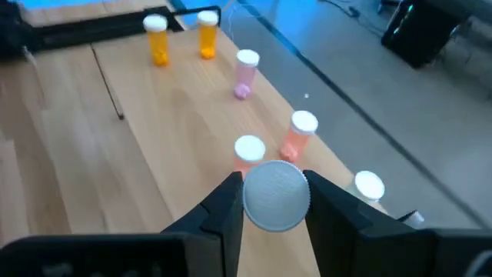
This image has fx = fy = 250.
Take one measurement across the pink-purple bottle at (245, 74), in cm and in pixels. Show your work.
Physical size ≈ 6.5 cm
Opposite edges: (244, 98), (248, 49)
Size in the image = √((248 - 244)² + (98 - 49)²) = 49 px
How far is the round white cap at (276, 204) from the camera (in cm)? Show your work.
Physical size ≈ 2.5 cm
Opposite edges: (276, 161), (276, 231)
Size in the image = 231 - 161 = 70 px
Distance = focal length × physical size / size in the image = 250 × 2.5 / 70 = 8.9 cm
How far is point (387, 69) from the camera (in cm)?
220.1
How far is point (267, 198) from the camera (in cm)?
8.9
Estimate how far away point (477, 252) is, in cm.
3.6
